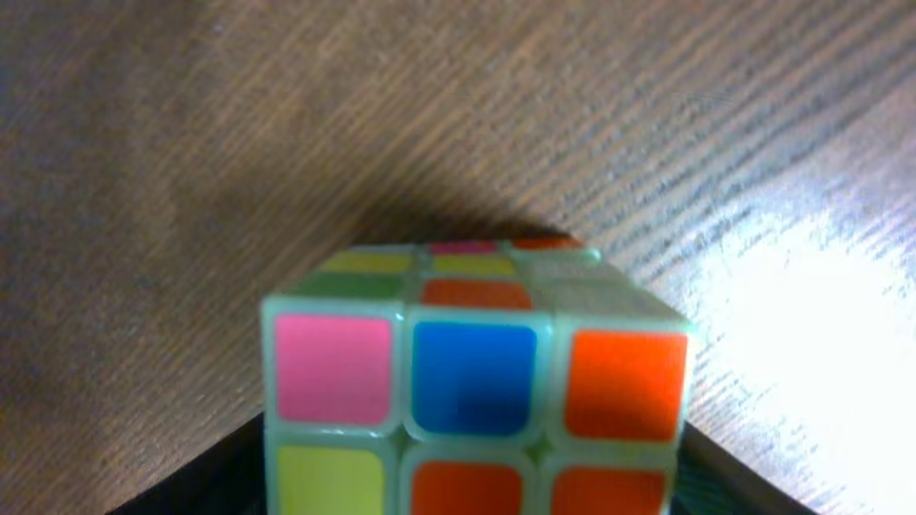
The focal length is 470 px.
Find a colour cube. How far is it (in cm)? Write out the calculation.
Pixel: (478, 362)
Endpoints: (265, 376), (689, 376)
Size in the image = 689 − 265 = 424 px
Actual size ≈ 5.5 cm
Depth = focal length × actual size / size in the image = 470 × 5.5 / 424 = 6.1 cm
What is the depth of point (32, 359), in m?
0.124
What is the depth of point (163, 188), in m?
0.114
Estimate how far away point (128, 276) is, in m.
0.119
